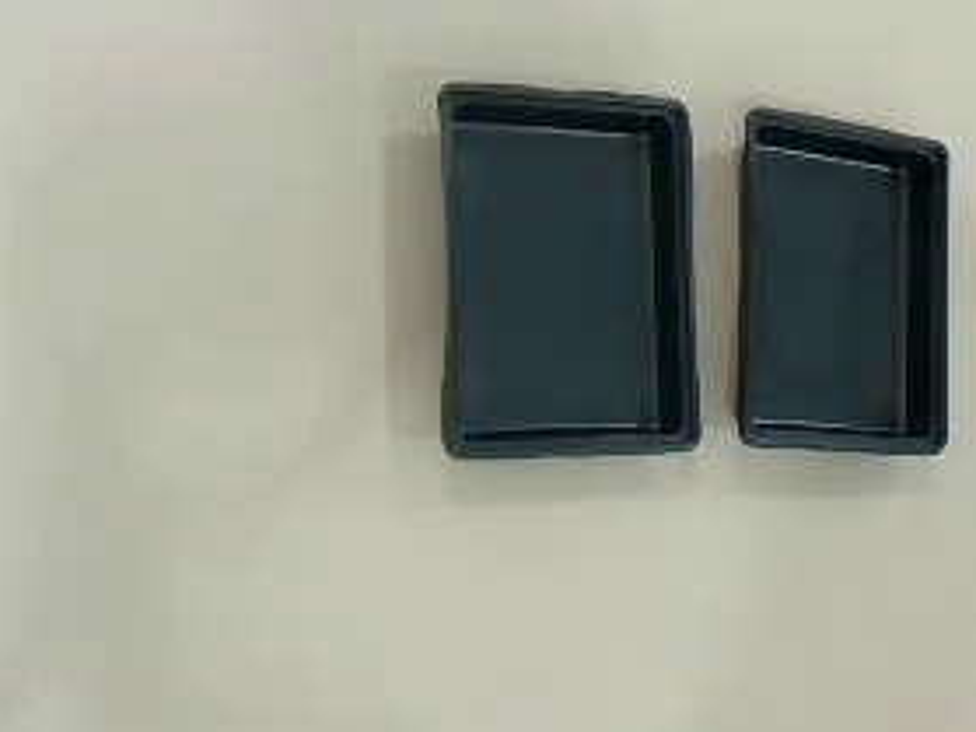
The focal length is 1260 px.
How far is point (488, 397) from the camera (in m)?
0.649
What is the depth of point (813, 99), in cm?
72.3
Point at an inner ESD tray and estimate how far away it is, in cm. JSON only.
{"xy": [568, 183], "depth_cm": 66.3}
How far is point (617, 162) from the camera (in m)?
0.674
